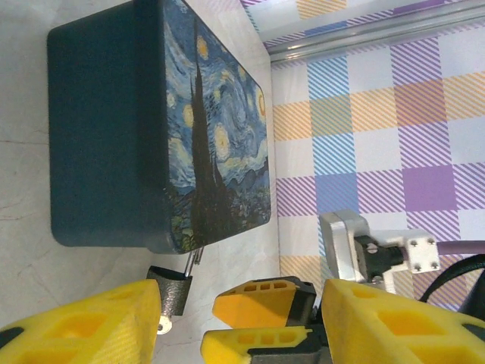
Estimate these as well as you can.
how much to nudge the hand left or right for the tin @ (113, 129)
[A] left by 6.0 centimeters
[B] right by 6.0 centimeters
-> [A]
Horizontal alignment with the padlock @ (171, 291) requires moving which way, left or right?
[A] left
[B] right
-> [A]
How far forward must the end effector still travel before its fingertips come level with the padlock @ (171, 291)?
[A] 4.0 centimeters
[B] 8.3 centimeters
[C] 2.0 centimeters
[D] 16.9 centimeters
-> [B]
